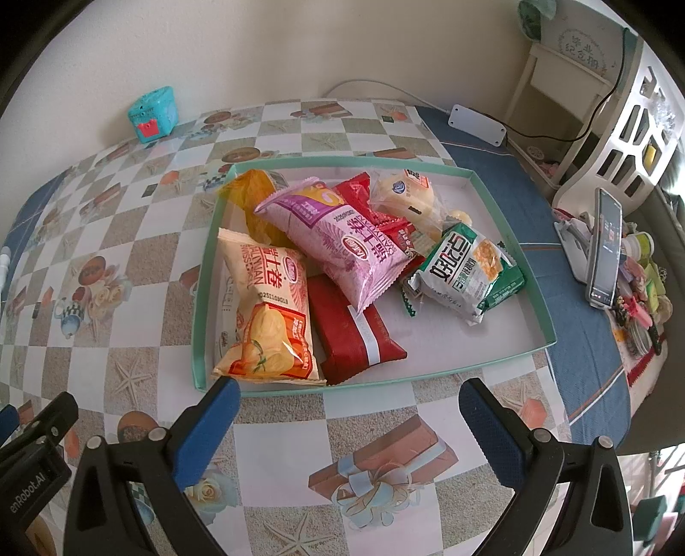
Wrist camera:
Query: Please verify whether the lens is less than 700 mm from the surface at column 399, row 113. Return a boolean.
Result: true
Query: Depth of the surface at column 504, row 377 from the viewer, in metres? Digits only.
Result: 0.19
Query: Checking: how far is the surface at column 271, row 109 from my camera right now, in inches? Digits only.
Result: 14
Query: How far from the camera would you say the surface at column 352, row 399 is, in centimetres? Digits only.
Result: 18
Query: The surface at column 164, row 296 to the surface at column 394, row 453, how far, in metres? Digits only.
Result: 0.23
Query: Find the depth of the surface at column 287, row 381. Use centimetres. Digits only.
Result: 14
